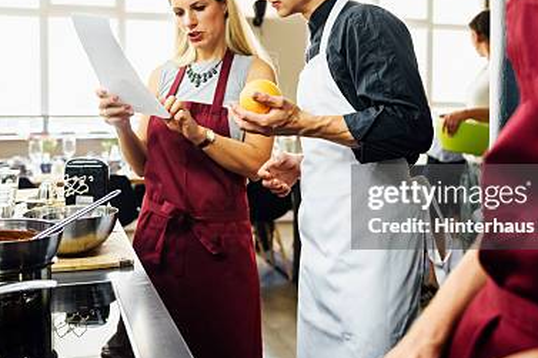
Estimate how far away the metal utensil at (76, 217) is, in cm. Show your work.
Opposite edges: (36, 239), (120, 190)
True size ~ 17.9 cm
Size in pixels = sqrt((120 - 36)**2 + (239 - 190)**2) = 97 px
Focal length ~ 670 px
Depth = focal length * true size / size in pixels = 670 * 17.9 / 97 = 123.6 cm
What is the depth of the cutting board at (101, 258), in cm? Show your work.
Opposite edges: (52, 272), (126, 232)
True size ~ 19.9 cm
Size in pixels = sqrt((126 - 52)**2 + (272 - 232)**2) = 84 px
Depth = focal length * true size / size in pixels = 670 * 19.9 / 84 = 158.7 cm
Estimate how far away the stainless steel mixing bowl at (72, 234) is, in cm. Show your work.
Opposite edges: (30, 216), (116, 209)
True size ~ 20.8 cm
Size in pixels = sqrt((116 - 30)**2 + (216 - 209)**2) = 86 px
Depth = focal length * true size / size in pixels = 670 * 20.8 / 86 = 162.0 cm
